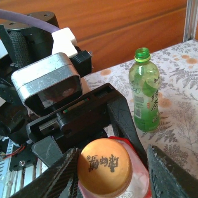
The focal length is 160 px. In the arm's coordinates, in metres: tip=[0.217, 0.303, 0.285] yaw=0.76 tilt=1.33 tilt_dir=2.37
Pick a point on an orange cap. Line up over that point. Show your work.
Orange cap: pixel (104, 167)
Going straight down, the gripper lands at: (113, 154)
Error right in the picture ≈ -0.003 m
Error up in the picture ≈ -0.012 m
Picture right, in the arm's axes = (cos(yaw), sin(yaw)) = (cos(0.76), sin(0.76)) = (0.725, 0.689)
Picture up, in the arm's axes = (-sin(yaw), cos(yaw)) = (-0.689, 0.725)
Move = error right * picture right + error up * picture up = -0.003 * (0.725, 0.689) + (-0.012) * (-0.689, 0.725) = (0.006, -0.011) m
New position = tip + move = (0.217, 0.303) + (0.006, -0.011) = (0.223, 0.292) m
Distance to move = sqrt(0.006^2 + (-0.011)^2) = 0.013 m
Lined up to begin with (within 0.02 m)? 0.013 < 0.02, so yes
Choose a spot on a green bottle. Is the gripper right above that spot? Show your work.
Green bottle: pixel (144, 88)
Going straight down, the gripper lands at: (113, 154)
Error right in the picture ≈ 0.046 m
Error up in the picture ≈ 0.212 m
Picture right, in the arm's axes = (cos(yaw), sin(yaw)) = (cos(0.76), sin(0.76)) = (0.725, 0.689)
Picture up, in the arm's axes = (-sin(yaw), cos(yaw)) = (-0.689, 0.725)
Move = error right * picture right + error up * picture up = 0.046 * (0.725, 0.689) + 0.212 * (-0.689, 0.725) = (-0.113, 0.185) m
New position = tip + move = (0.217, 0.303) + (-0.113, 0.185) = (0.104, 0.488) m
Distance to move = sqrt((-0.113)^2 + 0.185^2) = 0.217 m
Lined up (within 0.02 m)? 0.217 >= 0.02, so no
